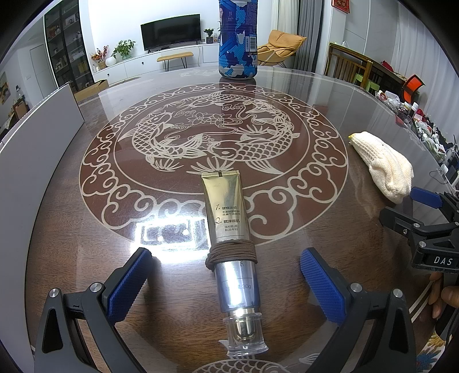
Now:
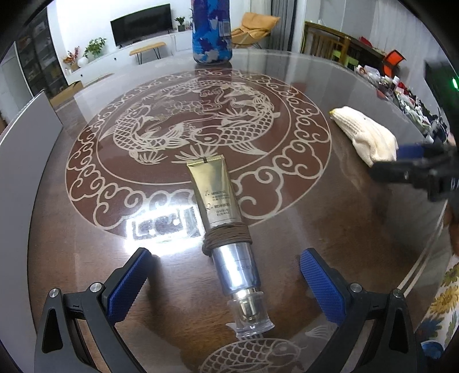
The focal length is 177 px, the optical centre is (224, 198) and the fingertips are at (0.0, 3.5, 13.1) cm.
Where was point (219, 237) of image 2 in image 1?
[224, 252]
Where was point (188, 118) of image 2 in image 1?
[208, 130]
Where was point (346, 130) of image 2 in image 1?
[363, 156]
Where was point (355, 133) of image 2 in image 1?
[372, 159]
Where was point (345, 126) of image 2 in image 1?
[363, 152]
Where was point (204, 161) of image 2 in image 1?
[218, 175]
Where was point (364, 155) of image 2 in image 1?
[380, 183]
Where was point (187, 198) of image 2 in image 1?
[197, 210]
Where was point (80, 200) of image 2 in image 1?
[91, 196]
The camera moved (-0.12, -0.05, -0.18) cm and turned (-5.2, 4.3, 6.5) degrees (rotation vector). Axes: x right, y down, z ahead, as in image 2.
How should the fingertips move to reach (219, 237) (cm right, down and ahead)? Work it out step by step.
In image 1: (224, 252)
Lens distortion: small
Without the rotation = (224, 252) rotated by (5.2, -4.3, -6.5) degrees = (216, 235)
Disparity in x = 216 - 219 = -3 px, too small to triangulate
Depth by eye: about 10.6 cm
Right of the camera = (x - centre x) * depth / focal length = (219 - 224) * 10.6 / 177 = -0.3 cm
Down from the camera = (y - centre y) * depth / focal length = (237 - 198) * 10.6 / 177 = 2.3 cm
Offset = (right, down, depth) - fingertips = (-0.3, 2.3, 10.6) - (0.0, 3.5, 13.1) = (-0.3, -1.2, -2.5) cm
Between the fingers? maybe
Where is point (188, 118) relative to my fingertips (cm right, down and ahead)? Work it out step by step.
In image 1: (208, 130)
Lens distortion: small
Without the rotation = (208, 130) rotated by (5.2, -4.3, -6.5) degrees = (185, 113)
Disparity in y = 113 - 118 = -5 px, too small to triangulate
Depth by eye: about 19.0 cm
Right of the camera: about -4.2 cm
Down from the camera: about -9.4 cm
Offset = (right, down, depth) - fingertips = (-4.2, -9.4, 19.0) - (0.0, 3.5, 13.1) = (-4.2, -12.9, 5.9) cm
Between the fingers? no
